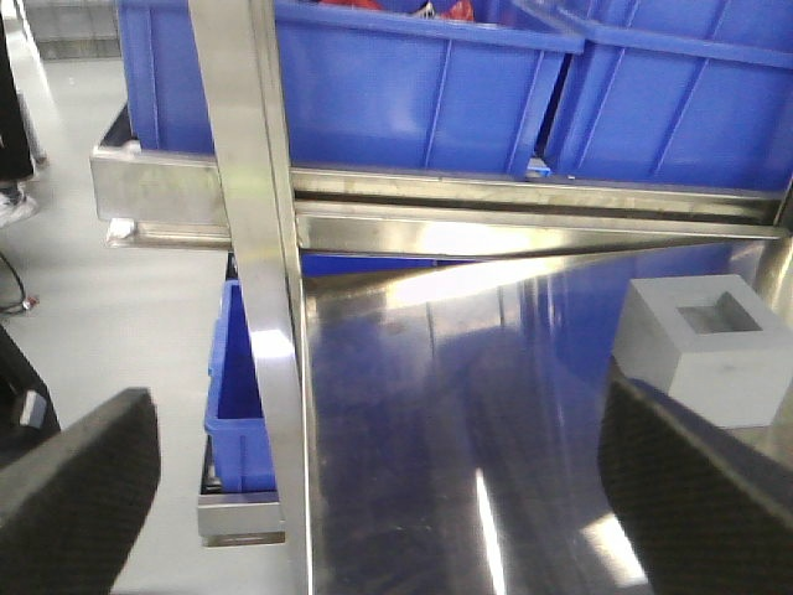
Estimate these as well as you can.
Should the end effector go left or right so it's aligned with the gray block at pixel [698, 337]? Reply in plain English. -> Relative to the end effector, the gray block at pixel [698, 337] falls on the right.
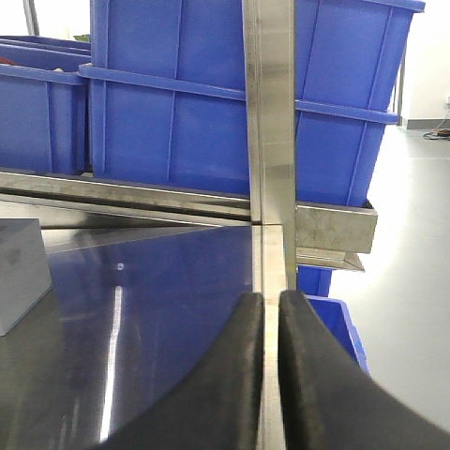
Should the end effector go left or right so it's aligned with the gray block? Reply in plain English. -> Relative to the end effector, the gray block falls on the left.
